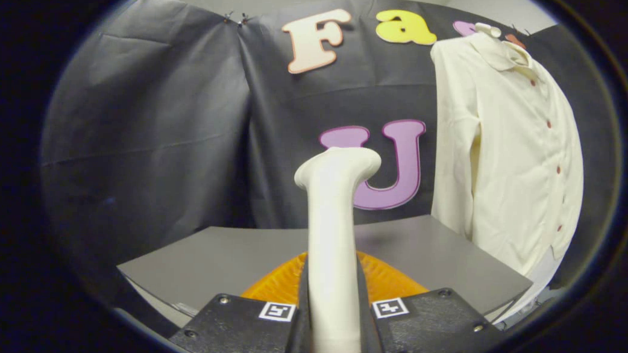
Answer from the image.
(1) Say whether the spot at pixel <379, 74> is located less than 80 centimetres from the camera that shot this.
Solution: yes
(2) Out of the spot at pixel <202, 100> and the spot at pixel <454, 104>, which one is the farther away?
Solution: the spot at pixel <202, 100>
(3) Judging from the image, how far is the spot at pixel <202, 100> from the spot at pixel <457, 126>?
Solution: 62.6 centimetres
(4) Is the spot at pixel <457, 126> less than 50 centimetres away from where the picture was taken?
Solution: yes
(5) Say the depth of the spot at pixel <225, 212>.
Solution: 50.8 centimetres
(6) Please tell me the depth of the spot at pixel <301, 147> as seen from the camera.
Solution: 62.9 centimetres
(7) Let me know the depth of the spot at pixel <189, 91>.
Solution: 44.4 centimetres
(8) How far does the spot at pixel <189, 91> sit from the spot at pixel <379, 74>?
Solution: 59.5 centimetres
